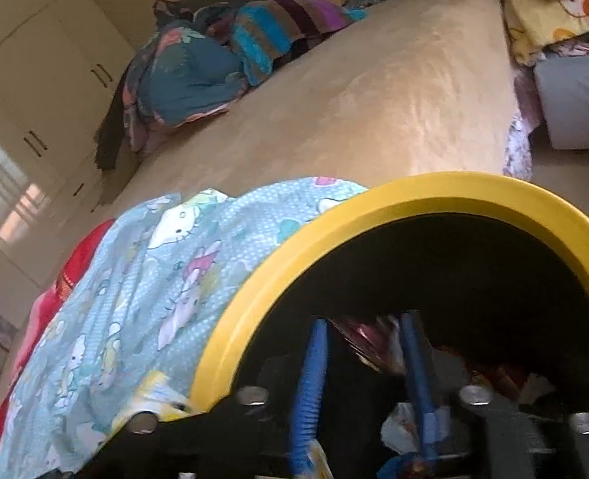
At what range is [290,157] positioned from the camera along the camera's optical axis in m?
0.474

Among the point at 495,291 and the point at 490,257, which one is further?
the point at 495,291

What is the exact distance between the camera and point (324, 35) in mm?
962

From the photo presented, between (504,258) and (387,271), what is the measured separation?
94 mm

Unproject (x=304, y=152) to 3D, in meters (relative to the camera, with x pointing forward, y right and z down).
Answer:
(0.459, 0.011, -0.112)

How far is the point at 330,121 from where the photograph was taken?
484mm

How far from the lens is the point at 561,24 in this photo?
0.484m

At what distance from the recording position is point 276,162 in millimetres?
501

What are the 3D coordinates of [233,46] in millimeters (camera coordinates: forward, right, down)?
(1071, -222, -625)

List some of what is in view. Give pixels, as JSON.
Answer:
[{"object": "small dark red wrapper", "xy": [370, 338]}]

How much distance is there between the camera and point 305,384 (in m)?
0.085

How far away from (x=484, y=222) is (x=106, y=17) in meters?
3.583

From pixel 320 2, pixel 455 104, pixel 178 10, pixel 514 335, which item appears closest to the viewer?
pixel 514 335

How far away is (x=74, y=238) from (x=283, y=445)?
3.097 m

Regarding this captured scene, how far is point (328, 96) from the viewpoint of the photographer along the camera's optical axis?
1.870 ft

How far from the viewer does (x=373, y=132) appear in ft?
1.376

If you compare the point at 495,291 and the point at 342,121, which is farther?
the point at 342,121

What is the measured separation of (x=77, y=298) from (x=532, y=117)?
42.62 inches
